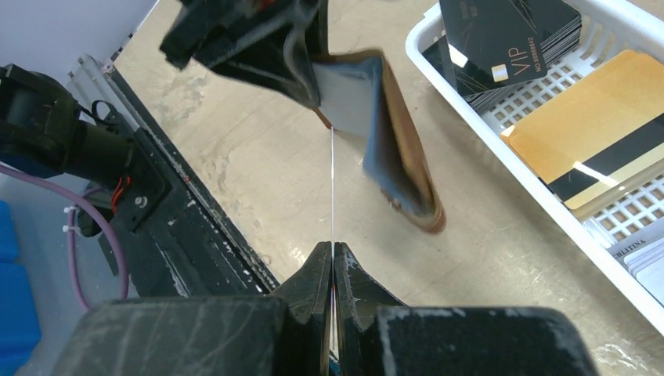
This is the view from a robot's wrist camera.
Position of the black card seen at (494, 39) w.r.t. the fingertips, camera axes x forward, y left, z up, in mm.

(78, -107, 129)

